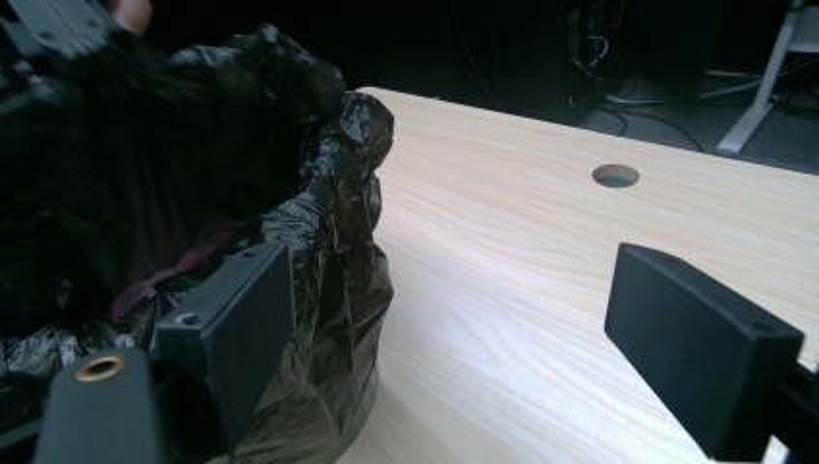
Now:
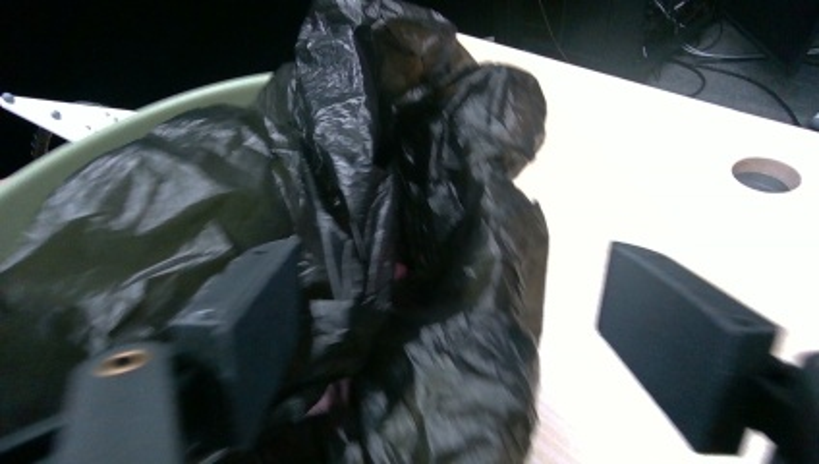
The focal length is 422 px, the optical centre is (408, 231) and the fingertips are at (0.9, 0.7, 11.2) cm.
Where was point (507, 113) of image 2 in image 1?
[352, 120]
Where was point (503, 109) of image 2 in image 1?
[349, 117]
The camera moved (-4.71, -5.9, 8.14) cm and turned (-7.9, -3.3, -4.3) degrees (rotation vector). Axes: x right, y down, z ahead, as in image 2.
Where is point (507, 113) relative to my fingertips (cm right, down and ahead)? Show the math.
Same point in image 1: (352, 120)
Lens distortion: small
With the camera's turn undone = (352, 120) rotated by (7.9, 3.3, 4.3) degrees = (386, 53)
Disparity in x = 386 - 507 = -121 px
Pixels from centre = 386 - 408 = -22 px
Depth = (focal length · move right - pixels from centre · move ahead) / disparity = (422 · (-4.71) - (-22) · 8.14) / (-121) = (-1987.62 - (-179.08)) / (-121) = -1808.54 / (-121) = 14.9 cm
Right of the camera = (x - centre x) · depth / focal length = (507 - 408) · 14.9 / 422 = 3.5 cm
Down from the camera = (y - centre y) · depth / focal length = (113 - 231) · 14.9 / 422 = -4.2 cm
Offset = (right, down, depth) - fingertips = (3.5, -4.2, 14.9) - (0.9, 0.7, 11.2) = (2.6, -4.9, 3.7) cm
Is that point where the fingertips would close? no
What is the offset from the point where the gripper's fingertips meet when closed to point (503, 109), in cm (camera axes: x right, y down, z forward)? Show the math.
Same point in image 1: (349, 117)
Lens distortion: small
With the camera's turn undone = (349, 117) rotated by (7.9, 3.3, 4.3) degrees = (383, 49)
Disparity in x = 383 - 503 = -120 px
Pixels from centre = 383 - 408 = -25 px
Depth = (focal length · move right - pixels from centre · move ahead) / disparity = (422 · (-4.71) - (-25) · 8.14) / (-120) = (-1987.62 - (-203.5)) / (-120) = -1784.12 / (-120) = 14.9 cm
Right of the camera = (x - centre x) · depth / focal length = (503 - 408) · 14.9 / 422 = 3.4 cm
Down from the camera = (y - centre y) · depth / focal length = (109 - 231) · 14.9 / 422 = -4.3 cm
Offset = (right, down, depth) - fingertips = (3.4, -4.3, 14.9) - (0.9, 0.7, 11.2) = (2.5, -5.0, 3.7) cm
Is that point where the fingertips would close? no
